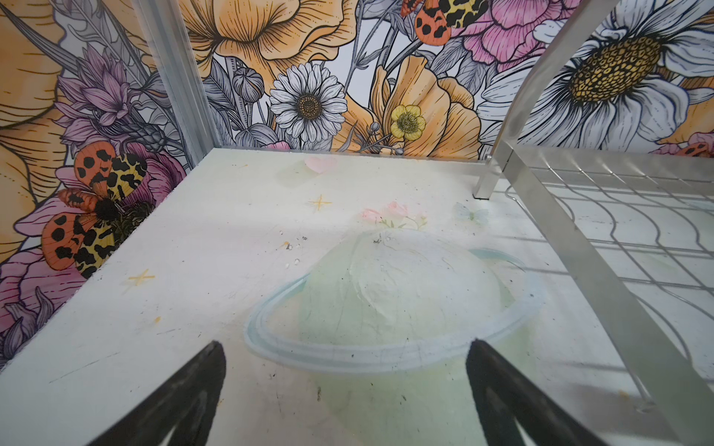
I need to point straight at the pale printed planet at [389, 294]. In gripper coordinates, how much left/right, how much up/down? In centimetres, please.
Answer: 4.1 centimetres right, 7.9 centimetres down.
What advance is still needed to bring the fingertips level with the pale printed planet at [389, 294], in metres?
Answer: 0.116 metres.
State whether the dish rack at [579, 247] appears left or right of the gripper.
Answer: Right.
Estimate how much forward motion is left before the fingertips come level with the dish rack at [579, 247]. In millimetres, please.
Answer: 97 millimetres.
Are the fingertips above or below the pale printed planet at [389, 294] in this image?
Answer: Below.
